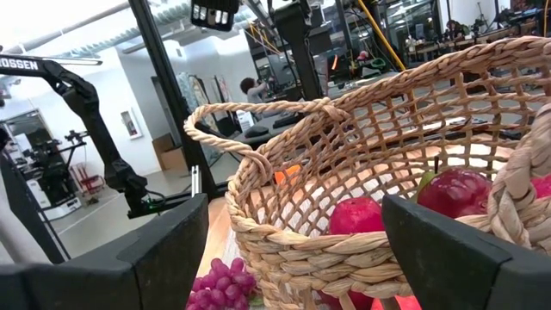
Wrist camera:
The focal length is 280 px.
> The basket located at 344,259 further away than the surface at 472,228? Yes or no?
yes
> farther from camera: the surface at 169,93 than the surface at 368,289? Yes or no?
yes
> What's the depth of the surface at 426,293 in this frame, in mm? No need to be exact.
about 83 millimeters
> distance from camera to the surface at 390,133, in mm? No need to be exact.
about 336 millimeters
